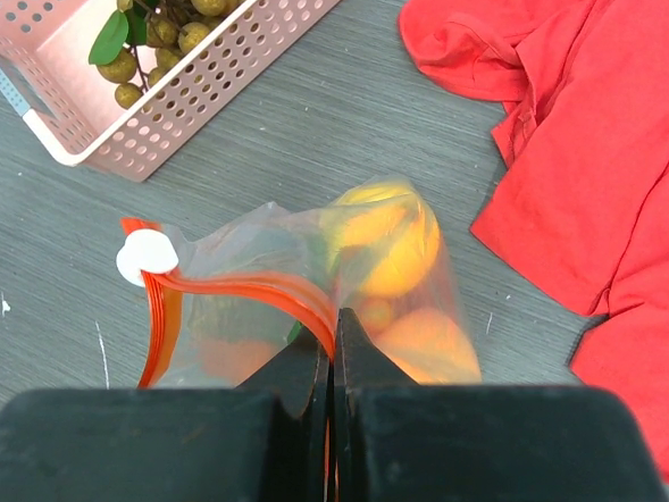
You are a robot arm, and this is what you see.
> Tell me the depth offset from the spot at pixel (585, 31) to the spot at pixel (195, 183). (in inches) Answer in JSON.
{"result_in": 2.6}
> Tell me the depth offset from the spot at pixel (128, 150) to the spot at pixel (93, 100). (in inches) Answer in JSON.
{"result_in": 2.4}
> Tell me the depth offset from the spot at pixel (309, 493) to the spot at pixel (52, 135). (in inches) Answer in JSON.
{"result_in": 10.3}
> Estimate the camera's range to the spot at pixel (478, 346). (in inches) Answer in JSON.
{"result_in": 13.3}
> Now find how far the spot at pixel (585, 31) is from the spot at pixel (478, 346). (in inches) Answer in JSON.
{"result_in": 9.9}
